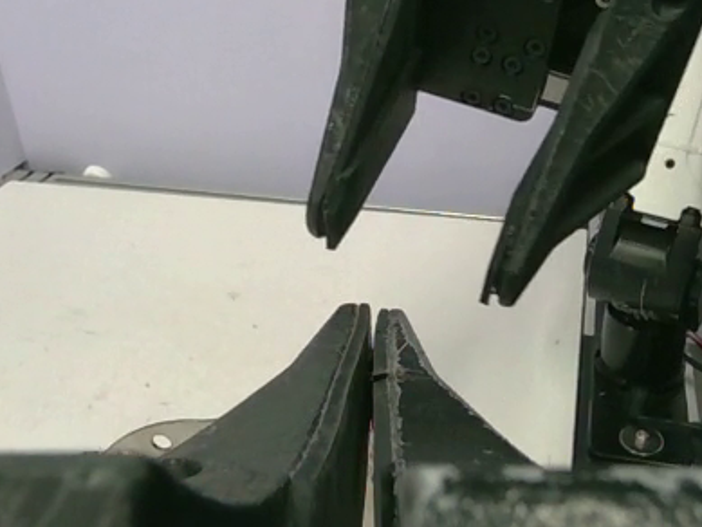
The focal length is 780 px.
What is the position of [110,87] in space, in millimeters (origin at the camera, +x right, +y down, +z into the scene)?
(-295, -218, 975)

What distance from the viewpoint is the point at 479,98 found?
0.234 m

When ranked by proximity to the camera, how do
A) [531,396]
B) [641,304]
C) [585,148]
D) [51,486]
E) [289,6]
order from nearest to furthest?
[51,486] → [585,148] → [641,304] → [531,396] → [289,6]

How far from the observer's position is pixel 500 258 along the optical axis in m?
0.181

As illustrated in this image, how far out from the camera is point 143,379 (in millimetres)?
655

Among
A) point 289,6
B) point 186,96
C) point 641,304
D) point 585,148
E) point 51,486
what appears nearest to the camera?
point 51,486

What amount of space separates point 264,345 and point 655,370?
12.61 inches

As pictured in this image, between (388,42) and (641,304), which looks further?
(641,304)

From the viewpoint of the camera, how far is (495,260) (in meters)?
0.183

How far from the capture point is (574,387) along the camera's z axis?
61.1 cm

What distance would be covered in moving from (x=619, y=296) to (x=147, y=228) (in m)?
0.537

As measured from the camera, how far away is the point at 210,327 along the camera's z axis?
71.0cm

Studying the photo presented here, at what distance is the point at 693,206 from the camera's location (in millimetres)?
500

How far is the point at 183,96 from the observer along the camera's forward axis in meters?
0.948

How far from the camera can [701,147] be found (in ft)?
1.622

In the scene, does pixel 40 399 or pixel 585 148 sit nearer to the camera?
pixel 585 148

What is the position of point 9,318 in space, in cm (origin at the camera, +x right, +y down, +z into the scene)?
(-31.5, 5.0, 74.4)

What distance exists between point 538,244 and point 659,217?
0.364 metres

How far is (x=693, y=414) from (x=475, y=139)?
15.92 inches

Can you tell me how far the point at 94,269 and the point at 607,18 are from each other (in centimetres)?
70.4

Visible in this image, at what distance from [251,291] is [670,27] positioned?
0.610m

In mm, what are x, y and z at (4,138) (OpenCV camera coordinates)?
(-450, -164, 1037)

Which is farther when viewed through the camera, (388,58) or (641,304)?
(641,304)
